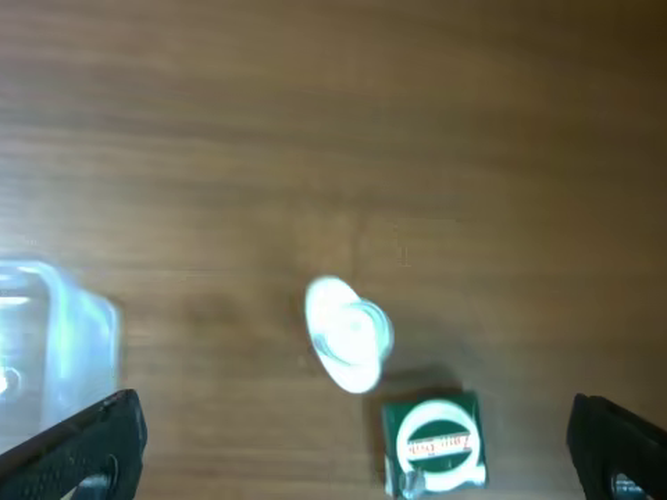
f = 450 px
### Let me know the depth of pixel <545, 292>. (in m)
0.35 meters

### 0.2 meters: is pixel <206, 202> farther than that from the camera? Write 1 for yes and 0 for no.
1

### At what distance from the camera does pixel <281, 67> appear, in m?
0.36 meters

